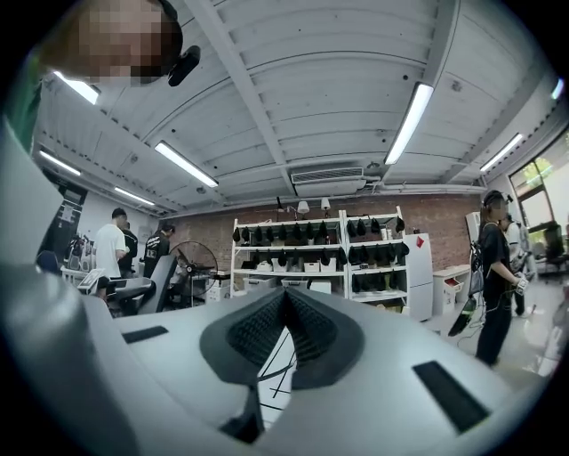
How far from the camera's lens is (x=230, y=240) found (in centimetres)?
357.4

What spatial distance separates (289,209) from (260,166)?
1.06 m

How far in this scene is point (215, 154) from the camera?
2.17m

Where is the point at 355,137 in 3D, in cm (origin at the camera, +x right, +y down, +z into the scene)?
(110.6, -135.7, 178.2)

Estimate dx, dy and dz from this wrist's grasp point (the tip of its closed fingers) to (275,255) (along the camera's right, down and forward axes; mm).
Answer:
(-206, 606, 2614)

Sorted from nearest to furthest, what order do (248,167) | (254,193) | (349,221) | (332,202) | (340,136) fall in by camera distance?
1. (340,136)
2. (349,221)
3. (248,167)
4. (332,202)
5. (254,193)

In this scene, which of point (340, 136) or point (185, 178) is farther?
point (185, 178)

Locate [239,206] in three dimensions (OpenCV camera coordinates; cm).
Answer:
(-128.8, -47.8, 364.2)

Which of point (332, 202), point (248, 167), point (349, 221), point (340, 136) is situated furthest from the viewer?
point (332, 202)

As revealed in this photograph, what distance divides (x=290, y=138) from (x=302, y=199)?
151.4cm

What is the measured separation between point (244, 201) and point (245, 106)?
2.54m

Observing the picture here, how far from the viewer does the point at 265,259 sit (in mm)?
2946

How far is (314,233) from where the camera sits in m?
2.31

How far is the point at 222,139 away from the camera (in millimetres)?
1855

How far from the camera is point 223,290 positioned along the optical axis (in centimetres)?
285.6

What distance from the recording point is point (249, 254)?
322.4 centimetres

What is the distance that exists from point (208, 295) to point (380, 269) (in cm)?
374.5

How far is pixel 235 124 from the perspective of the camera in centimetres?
160.7

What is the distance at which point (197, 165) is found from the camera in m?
2.40

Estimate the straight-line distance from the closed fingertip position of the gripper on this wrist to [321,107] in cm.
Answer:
203.0

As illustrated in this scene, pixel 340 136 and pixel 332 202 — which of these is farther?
pixel 332 202

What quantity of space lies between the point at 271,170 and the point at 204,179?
1363mm

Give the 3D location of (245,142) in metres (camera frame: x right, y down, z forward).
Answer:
(-0.651, -1.316, 1.969)

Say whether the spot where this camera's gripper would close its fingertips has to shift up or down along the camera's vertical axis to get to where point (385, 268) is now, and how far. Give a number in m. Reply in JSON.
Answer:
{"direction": "down", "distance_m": 0.685}

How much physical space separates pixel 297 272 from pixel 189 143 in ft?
9.59

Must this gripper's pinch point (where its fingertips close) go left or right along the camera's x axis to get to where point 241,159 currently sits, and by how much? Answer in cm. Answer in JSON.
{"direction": "left", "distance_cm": 83.8}

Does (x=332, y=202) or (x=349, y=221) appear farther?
(x=332, y=202)
